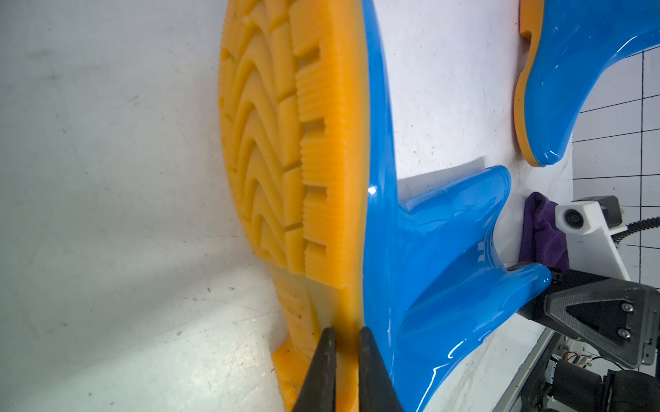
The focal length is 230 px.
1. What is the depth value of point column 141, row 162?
97 mm
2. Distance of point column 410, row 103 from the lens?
192 mm
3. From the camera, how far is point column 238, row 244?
121 mm
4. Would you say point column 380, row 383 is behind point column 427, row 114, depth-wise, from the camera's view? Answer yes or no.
no
